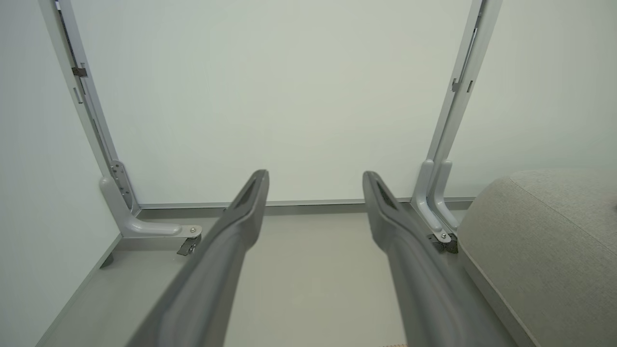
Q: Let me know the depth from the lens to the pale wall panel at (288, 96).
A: 26.1 inches
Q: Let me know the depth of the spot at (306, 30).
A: 23.0 inches
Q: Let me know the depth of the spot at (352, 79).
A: 26.0 inches
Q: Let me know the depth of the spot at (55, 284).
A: 17.7 inches
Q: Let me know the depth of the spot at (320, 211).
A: 37.3 inches
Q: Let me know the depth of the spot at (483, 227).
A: 22.9 inches
